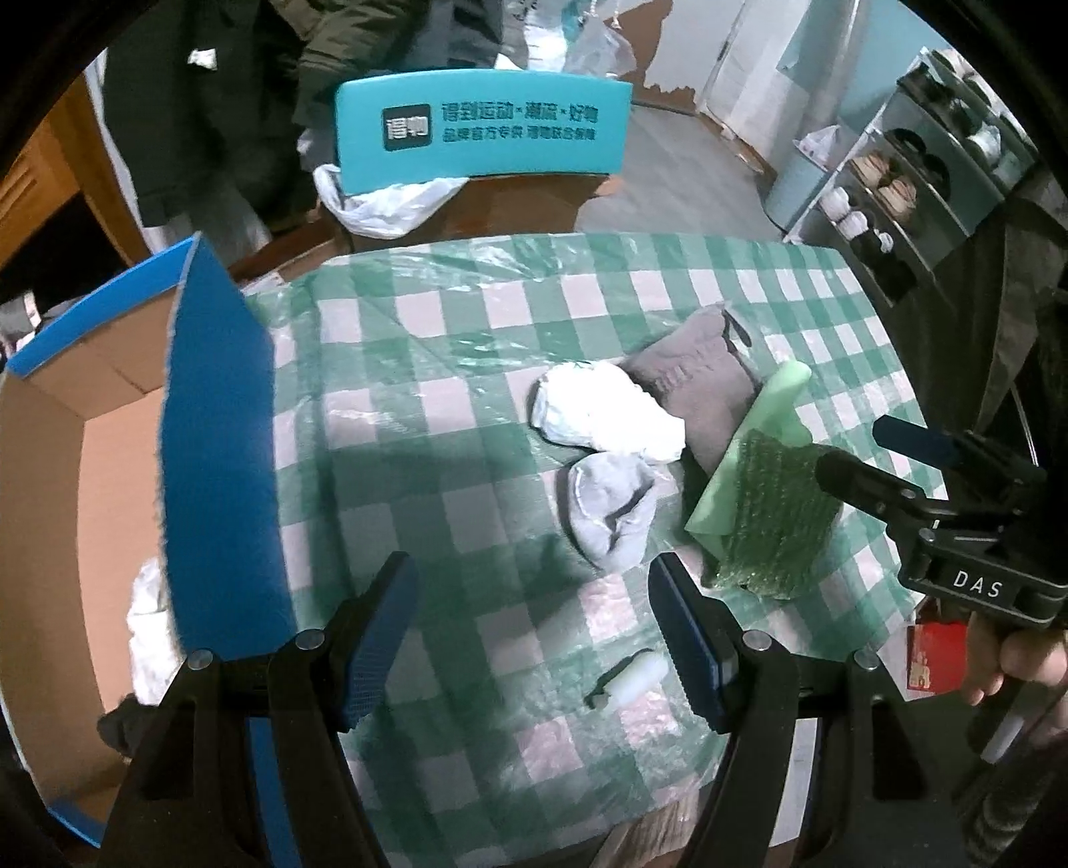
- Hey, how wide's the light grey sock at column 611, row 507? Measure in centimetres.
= 5
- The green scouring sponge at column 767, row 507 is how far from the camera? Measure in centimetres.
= 20
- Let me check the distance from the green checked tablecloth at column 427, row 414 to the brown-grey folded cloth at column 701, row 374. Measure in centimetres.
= 16
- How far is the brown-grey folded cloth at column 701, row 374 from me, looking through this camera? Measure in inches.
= 9
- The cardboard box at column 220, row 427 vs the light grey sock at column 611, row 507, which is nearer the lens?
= cardboard box
